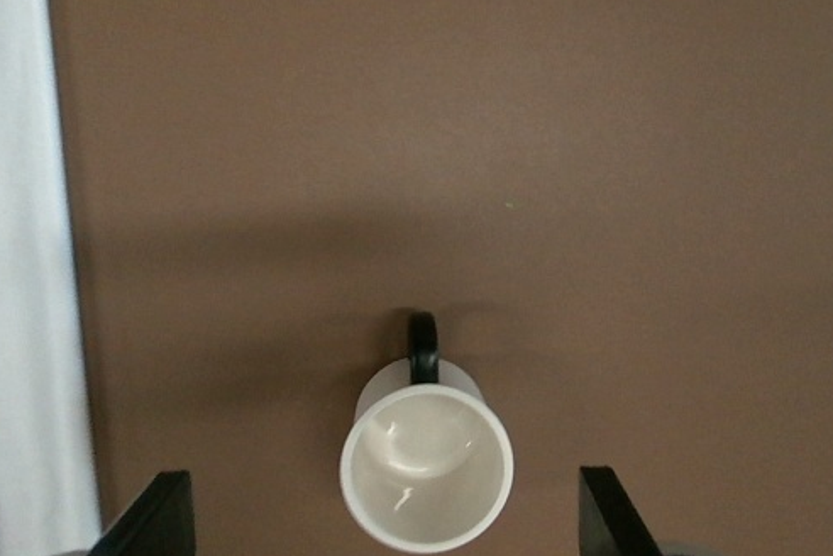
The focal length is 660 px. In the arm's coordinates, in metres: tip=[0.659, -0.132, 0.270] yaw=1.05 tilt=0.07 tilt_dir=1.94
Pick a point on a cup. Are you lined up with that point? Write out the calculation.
Cup: pixel (427, 468)
Going straight down, the gripper lands at: (391, 305)
Gap right in the image ~ 0.021 m
Gap up in the image ~ -0.108 m
Image right, in the arm's axes = (cos(yaw), sin(yaw)) = (cos(1.05), sin(1.05)) = (0.498, 0.867)
Image up, in the arm's axes = (-sin(yaw), cos(yaw)) = (-0.867, 0.498)
Move = gap right * image right + gap up * image up = 0.021 * (0.498, 0.867) + (-0.108) * (-0.867, 0.498) = (0.104, -0.036) m
Target = tip + move = (0.659, -0.132) + (0.104, -0.036) = (0.763, -0.168) m
Distance to move = sqrt(0.104**2 + (-0.036)**2) = 0.110 m
Lined up (within 0.02 m)? 0.110 >= 0.02, so no
